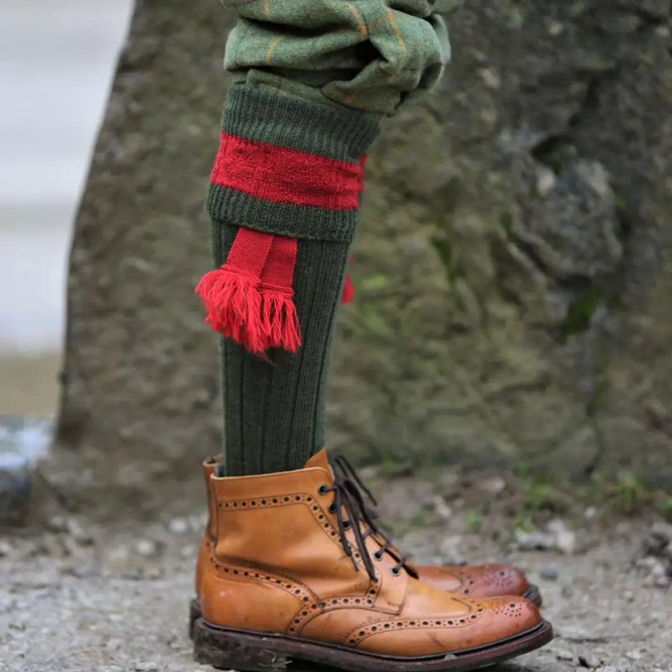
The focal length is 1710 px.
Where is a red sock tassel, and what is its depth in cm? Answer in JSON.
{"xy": [254, 294], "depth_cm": 140.9}
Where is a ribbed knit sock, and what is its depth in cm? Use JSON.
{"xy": [307, 213], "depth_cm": 142.0}
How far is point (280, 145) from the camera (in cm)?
140.2
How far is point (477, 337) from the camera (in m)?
1.98
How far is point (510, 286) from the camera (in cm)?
197.3
